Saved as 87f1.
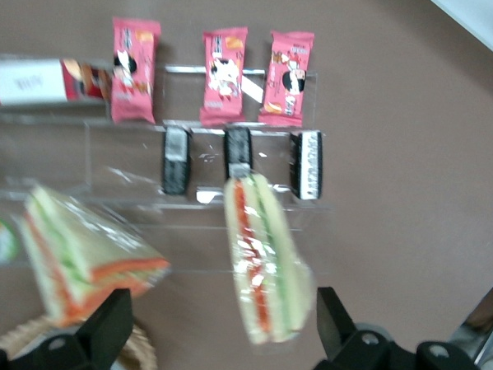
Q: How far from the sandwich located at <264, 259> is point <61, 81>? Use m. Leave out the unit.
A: 0.291
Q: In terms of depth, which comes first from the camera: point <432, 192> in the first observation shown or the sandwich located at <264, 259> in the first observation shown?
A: sandwich located at <264, 259> in the first observation shown
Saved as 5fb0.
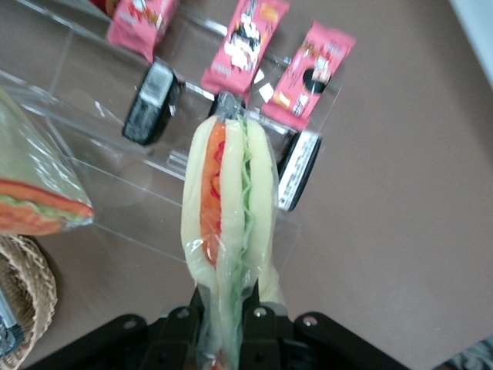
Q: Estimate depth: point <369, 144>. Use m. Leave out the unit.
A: 0.411
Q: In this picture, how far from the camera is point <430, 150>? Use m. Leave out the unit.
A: 0.415
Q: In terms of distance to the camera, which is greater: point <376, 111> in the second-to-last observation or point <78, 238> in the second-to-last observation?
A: point <376, 111> in the second-to-last observation
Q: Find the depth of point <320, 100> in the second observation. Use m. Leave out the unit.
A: 0.401
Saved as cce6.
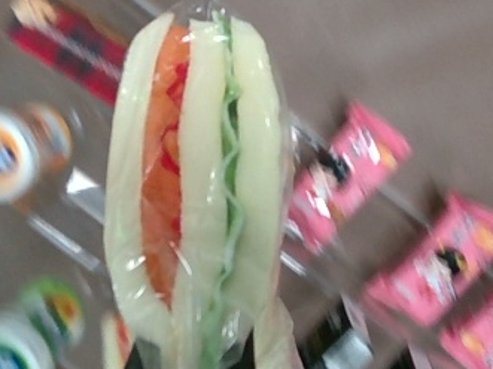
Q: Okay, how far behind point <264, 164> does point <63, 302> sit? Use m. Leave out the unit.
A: 0.261
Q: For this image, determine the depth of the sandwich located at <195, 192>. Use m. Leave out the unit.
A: 0.132
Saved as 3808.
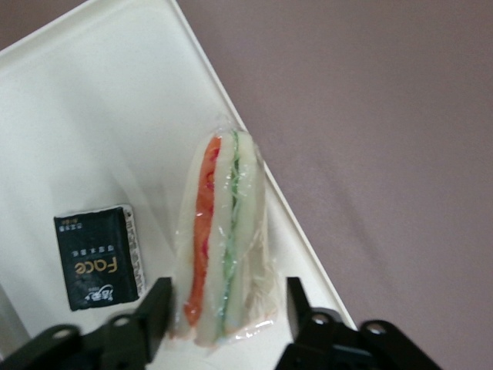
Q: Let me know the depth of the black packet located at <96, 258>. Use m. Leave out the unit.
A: 0.222
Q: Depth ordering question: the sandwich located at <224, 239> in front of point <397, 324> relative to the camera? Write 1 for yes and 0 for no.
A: 1
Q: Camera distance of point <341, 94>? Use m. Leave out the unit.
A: 0.246
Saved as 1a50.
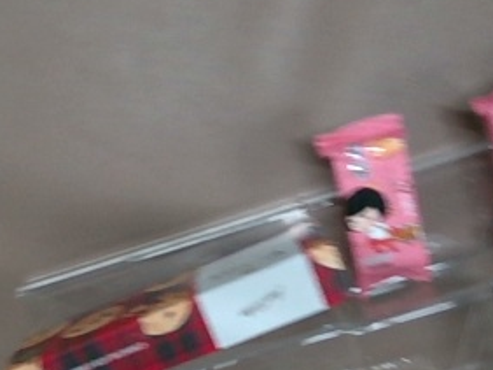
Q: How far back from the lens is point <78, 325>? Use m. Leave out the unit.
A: 0.483
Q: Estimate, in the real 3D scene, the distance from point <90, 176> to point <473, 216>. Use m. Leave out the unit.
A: 0.304
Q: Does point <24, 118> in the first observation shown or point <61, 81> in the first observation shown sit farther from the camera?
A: point <24, 118> in the first observation shown
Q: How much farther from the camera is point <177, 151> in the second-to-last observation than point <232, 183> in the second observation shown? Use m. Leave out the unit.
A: 0.116
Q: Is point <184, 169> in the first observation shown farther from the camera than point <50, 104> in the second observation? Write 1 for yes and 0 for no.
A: 0
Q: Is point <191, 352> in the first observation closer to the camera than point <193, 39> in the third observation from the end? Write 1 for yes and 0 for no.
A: 0
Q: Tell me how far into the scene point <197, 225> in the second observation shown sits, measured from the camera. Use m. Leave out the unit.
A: 0.133
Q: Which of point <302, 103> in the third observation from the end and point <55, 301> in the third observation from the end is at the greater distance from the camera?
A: point <302, 103> in the third observation from the end
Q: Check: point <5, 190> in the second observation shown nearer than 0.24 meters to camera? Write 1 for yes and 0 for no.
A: 1
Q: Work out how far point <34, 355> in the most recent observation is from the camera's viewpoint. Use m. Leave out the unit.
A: 0.446
